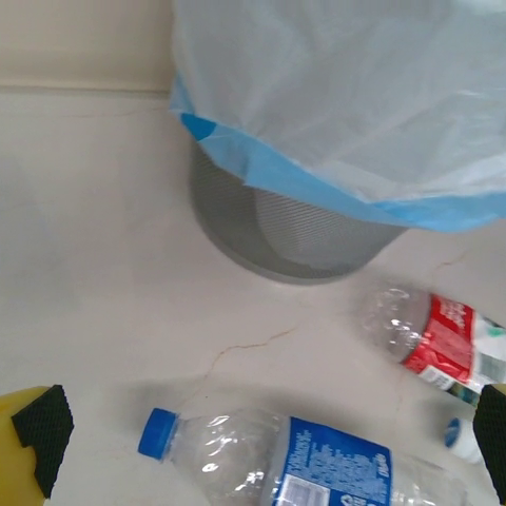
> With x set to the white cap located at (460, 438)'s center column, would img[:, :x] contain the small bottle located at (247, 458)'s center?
yes
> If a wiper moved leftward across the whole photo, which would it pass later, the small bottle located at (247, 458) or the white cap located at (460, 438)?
the small bottle
